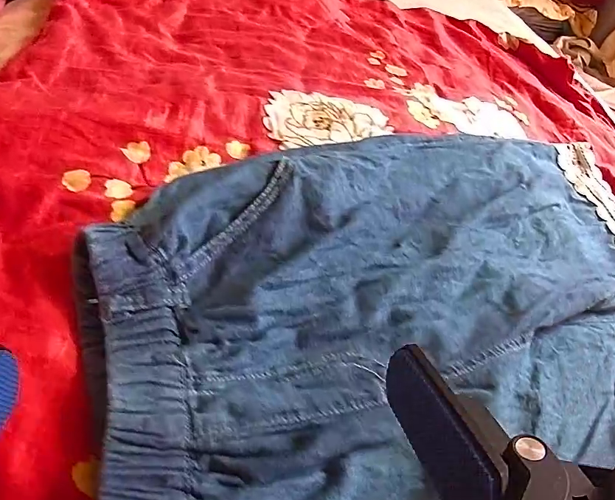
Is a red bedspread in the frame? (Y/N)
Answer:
Y
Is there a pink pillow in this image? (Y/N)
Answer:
N
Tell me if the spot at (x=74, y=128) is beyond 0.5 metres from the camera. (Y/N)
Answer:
N
